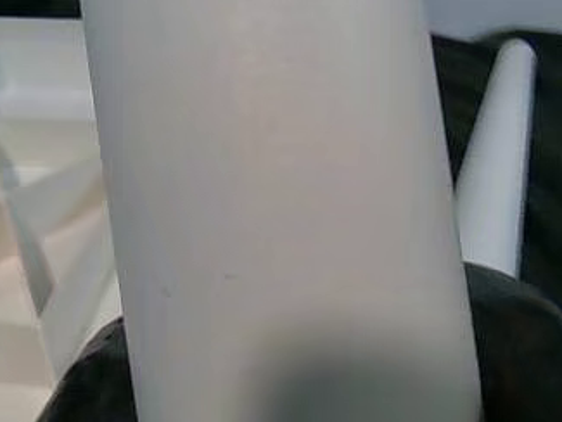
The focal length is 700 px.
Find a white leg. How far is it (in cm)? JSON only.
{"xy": [267, 90], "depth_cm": 6.2}
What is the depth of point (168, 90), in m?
0.064
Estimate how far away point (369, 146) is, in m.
0.063
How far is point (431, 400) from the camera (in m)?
0.064
